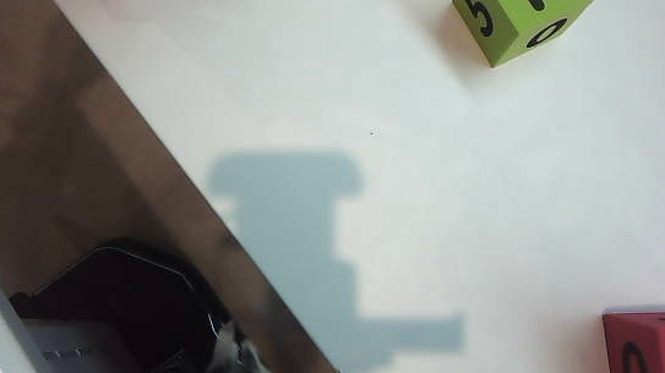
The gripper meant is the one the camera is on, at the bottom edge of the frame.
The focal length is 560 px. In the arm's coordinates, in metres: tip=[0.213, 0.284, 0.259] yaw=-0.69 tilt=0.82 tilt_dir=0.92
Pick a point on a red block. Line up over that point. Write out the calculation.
Red block: pixel (641, 339)
Going straight down, the gripper lands at: (291, 316)
Offset right in the picture: about 0.175 m
Offset up in the picture: about -0.005 m
Picture right, in the arm's axes = (cos(yaw), sin(yaw)) = (cos(-0.69), sin(-0.69)) = (0.771, -0.637)
Picture up, in the arm's axes = (-sin(yaw), cos(yaw)) = (0.637, 0.771)
Move = offset right * picture right + offset up * picture up = 0.175 * (0.771, -0.637) + (-0.005) * (0.637, 0.771) = (0.132, -0.115) m
Goal = tip + move = (0.213, 0.284) + (0.132, -0.115) = (0.345, 0.169) m
Length of the move = sqrt(0.132^2 + (-0.115)^2) = 0.175 m
Already lined up (within 0.02 m)? 0.175 >= 0.02, so no
